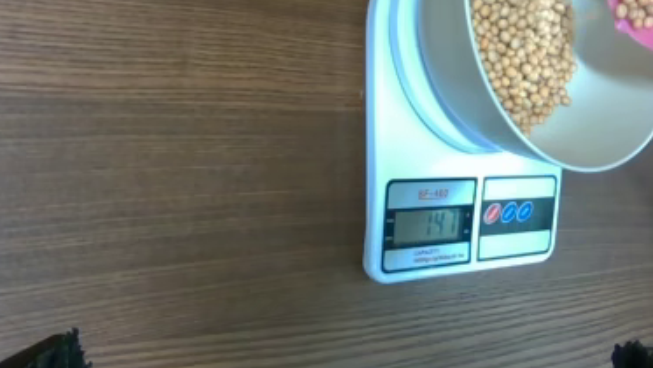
more distant: the spot at pixel x=407, y=155 or the spot at pixel x=590, y=221 = spot at pixel x=590, y=221
further back: the spot at pixel x=569, y=79 or the spot at pixel x=547, y=272 = spot at pixel x=547, y=272
3D dist the spot at pixel x=426, y=48 to the spot at pixel x=569, y=79 (cm) = 12.3
the spot at pixel x=331, y=104 observed depth (cm) = 32.8
the spot at pixel x=317, y=216 observed depth (cm) = 32.7
